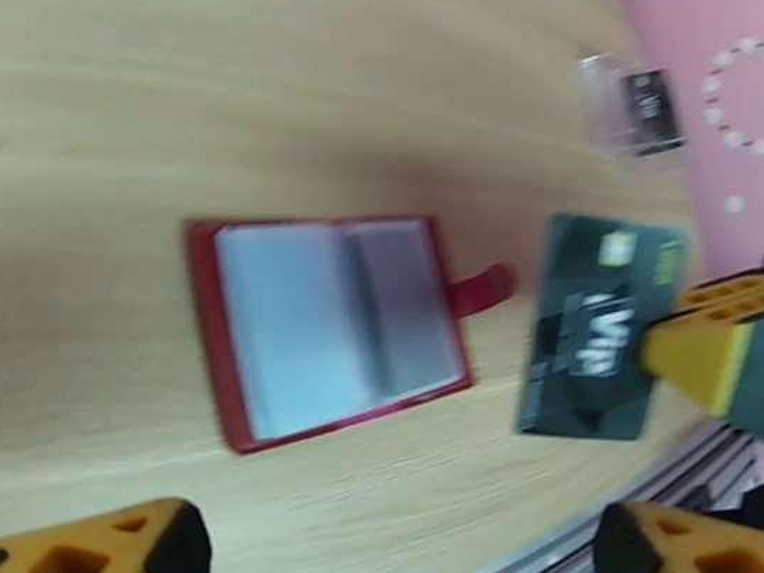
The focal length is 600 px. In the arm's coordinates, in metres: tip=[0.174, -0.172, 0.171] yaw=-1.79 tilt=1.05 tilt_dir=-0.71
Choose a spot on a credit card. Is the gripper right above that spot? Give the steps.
Credit card: pixel (599, 329)
Spot straight below the gripper: (134, 487)
Offset right in the image ≈ 0.118 m
Offset up in the image ≈ 0.060 m
Image right, in the arm's axes = (cos(yaw), sin(yaw)) = (cos(-1.79), sin(-1.79)) = (-0.217, -0.976)
Image up, in the arm's axes = (-sin(yaw), cos(yaw)) = (0.976, -0.217)
Move = offset right * image right + offset up * image up = 0.118 * (-0.217, -0.976) + 0.060 * (0.976, -0.217) = (0.033, -0.128) m
New position = tip + move = (0.174, -0.172) + (0.033, -0.128) = (0.207, -0.300) m
Distance to move = sqrt(0.033^2 + (-0.128)^2) = 0.132 m
Lined up (within 0.02 m)? 0.132 >= 0.02, so no
